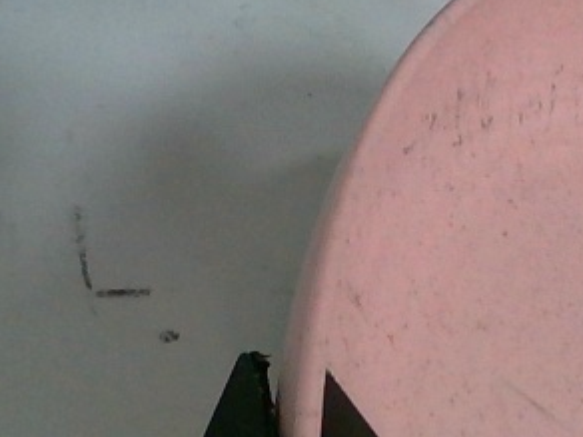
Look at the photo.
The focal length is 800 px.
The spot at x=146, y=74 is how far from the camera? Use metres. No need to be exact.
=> 0.28 metres.
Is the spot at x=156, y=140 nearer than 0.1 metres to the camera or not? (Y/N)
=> N.
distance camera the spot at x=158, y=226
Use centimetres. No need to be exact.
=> 25 centimetres.
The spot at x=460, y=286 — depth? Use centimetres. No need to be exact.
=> 15 centimetres.
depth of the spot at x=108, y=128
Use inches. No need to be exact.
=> 10 inches.
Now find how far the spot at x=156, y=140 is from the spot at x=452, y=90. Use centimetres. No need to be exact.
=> 14 centimetres.
